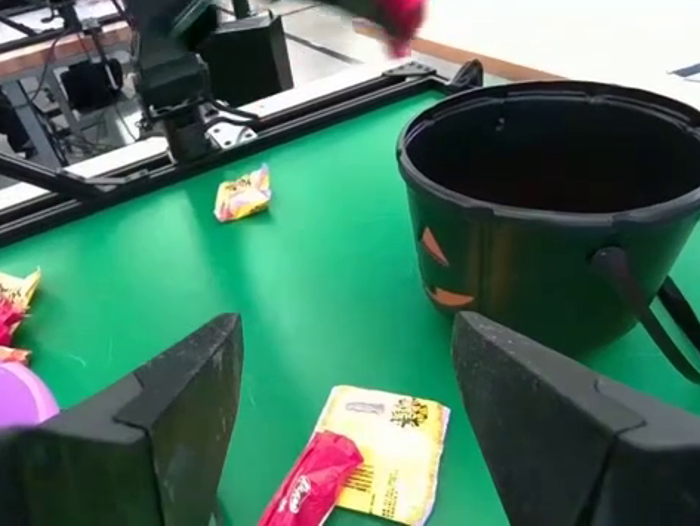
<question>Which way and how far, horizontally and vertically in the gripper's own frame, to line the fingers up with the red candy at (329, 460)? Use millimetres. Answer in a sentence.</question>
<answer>To line the gripper up with the red candy at (329, 460) in its own frame, it should move 4 millimetres right and 148 millimetres down.</answer>
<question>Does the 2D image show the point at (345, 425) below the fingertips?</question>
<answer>Yes.</answer>
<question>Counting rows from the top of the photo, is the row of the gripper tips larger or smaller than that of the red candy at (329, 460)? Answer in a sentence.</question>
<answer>The row number is smaller for the gripper tips.</answer>
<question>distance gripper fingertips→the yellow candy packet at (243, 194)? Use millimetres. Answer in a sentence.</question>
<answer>The gap between the jaw tips and the yellow candy packet at (243, 194) is about 440 millimetres.</answer>
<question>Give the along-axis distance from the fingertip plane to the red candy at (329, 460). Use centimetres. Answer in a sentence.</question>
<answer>To be level with the red candy at (329, 460), the gripper must still advance 11.8 centimetres.</answer>
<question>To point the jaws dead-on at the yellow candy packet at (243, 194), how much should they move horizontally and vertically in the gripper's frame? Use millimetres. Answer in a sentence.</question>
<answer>To line the gripper up with the yellow candy packet at (243, 194) in its own frame, it should move 78 millimetres left and 68 millimetres down.</answer>
